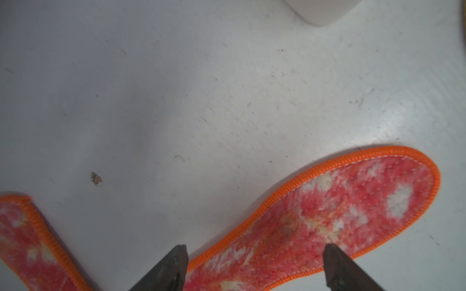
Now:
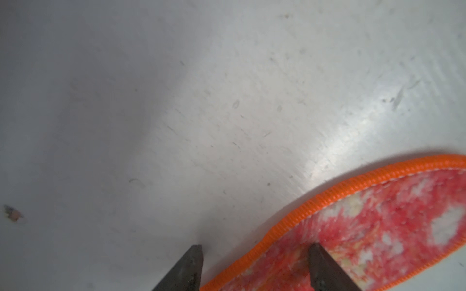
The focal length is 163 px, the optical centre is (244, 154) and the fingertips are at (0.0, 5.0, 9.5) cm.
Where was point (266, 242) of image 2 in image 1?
[262, 208]
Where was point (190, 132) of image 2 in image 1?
[218, 123]
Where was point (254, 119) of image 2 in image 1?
[261, 115]
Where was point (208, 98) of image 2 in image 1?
[231, 100]
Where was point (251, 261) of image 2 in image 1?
[251, 223]
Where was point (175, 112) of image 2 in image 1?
[209, 110]
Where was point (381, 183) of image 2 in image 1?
[345, 165]
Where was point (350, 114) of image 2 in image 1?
[326, 111]
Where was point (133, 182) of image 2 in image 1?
[177, 157]
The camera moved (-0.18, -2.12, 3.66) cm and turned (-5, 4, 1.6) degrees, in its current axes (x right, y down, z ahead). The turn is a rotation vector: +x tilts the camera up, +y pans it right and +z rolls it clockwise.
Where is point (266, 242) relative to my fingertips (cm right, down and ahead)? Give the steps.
In image 1: (262, 208)
Lens distortion: small
With the camera's turn undone = (262, 208) rotated by (5, -4, -1.6) degrees = (252, 192)
Shift in y = 192 - 242 = -50 px
Pixels from centre = 192 - 154 = 38 px
Depth = (focal length · move down - pixels from centre · move ahead) / shift = (163 · (-2.12) - 38 · 3.66) / (-50) = (-345.56 - 139.08) / (-50) = -484.64 / (-50) = 9.7 cm
Right of the camera ≈ 1.3 cm
Down from the camera ≈ 4.9 cm
From the fingertips = (right, down, depth) - fingertips = (1.3, 4.9, 9.7) - (0.0, 5.0, 9.5) = (1.3, -0.1, 0.2) cm
Is that point where the fingertips would close? yes
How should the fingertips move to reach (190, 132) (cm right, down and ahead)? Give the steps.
In image 1: (218, 123)
Lens distortion: small, but non-square pixels can throw off triangulation
Depth ≈ 8.1 cm
Right of the camera = (x - centre x) · depth / focal length = (190 - 244) · 8.1 / 163 = -2.7 cm
Down from the camera = (y - centre y) · depth / focal length = (132 - 154) · 8.1 / 163 = -1.1 cm
From the fingertips = (right, down, depth) - fingertips = (-2.7, -1.1, 8.1) - (0.0, 5.0, 9.5) = (-2.7, -6.1, -1.4) cm
Is that point where the fingertips would close? no
